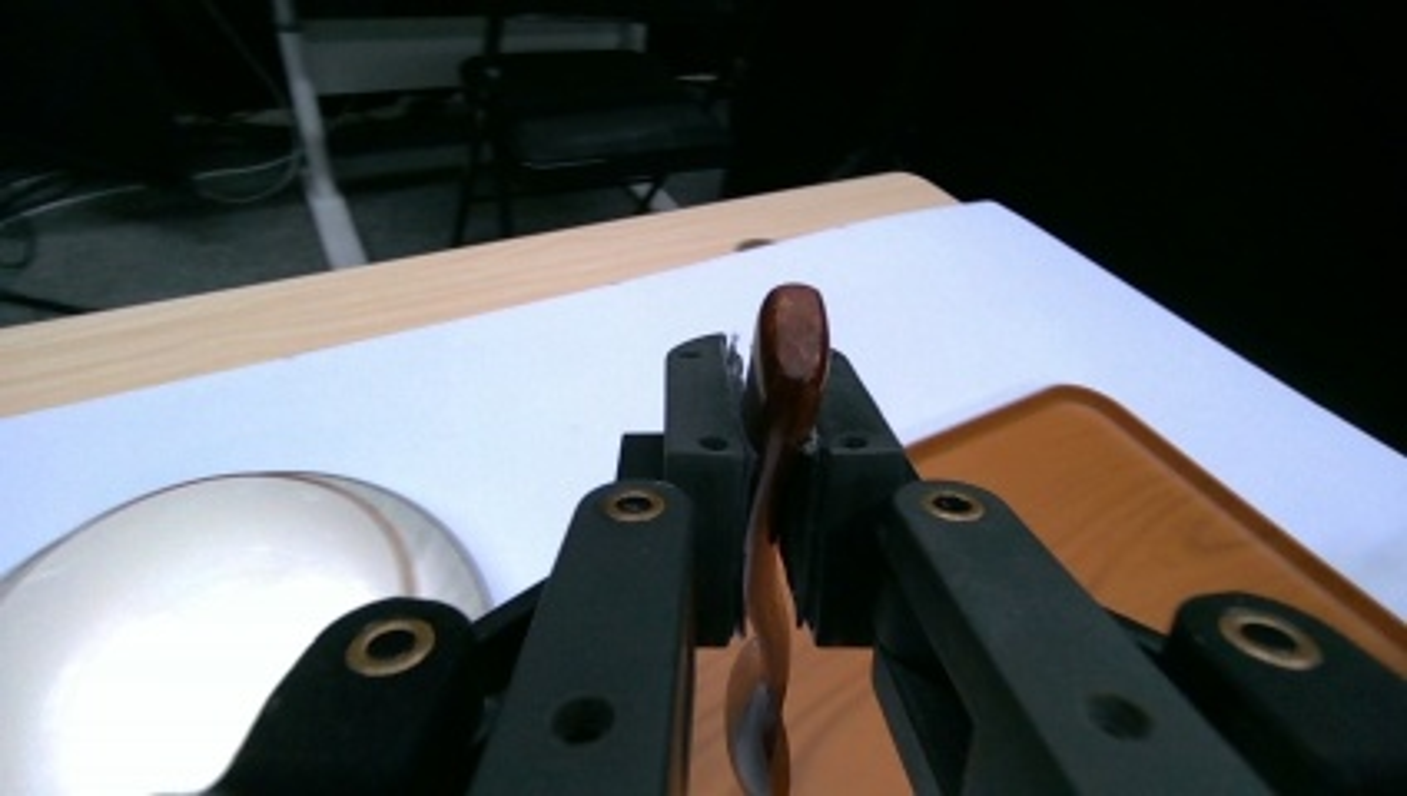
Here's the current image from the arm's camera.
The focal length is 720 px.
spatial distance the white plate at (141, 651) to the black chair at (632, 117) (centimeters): 110.1
